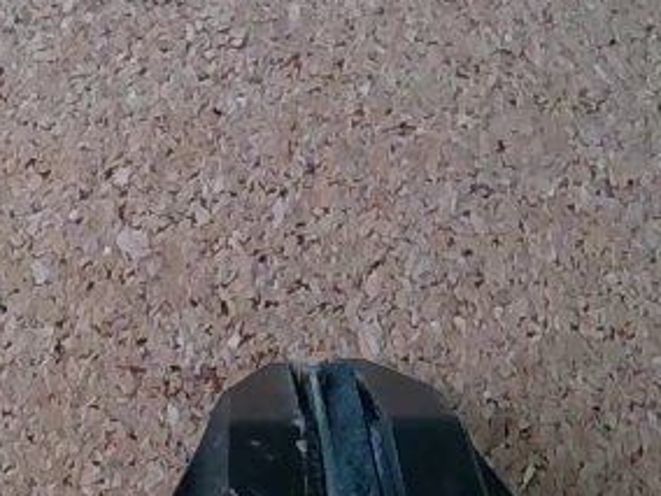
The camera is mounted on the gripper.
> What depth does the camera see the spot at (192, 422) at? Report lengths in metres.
about 0.105 m
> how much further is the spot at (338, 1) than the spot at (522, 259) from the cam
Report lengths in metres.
about 0.022 m
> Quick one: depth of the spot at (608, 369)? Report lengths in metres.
about 0.111 m
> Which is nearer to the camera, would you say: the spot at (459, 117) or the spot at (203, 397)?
the spot at (203, 397)
